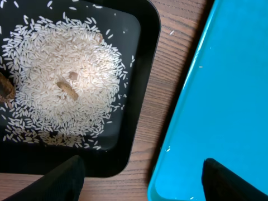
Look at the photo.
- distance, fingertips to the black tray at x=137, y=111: 10.5 centimetres
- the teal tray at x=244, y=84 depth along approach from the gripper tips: 16.4 centimetres
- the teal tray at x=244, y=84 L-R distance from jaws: right by 13.9 centimetres
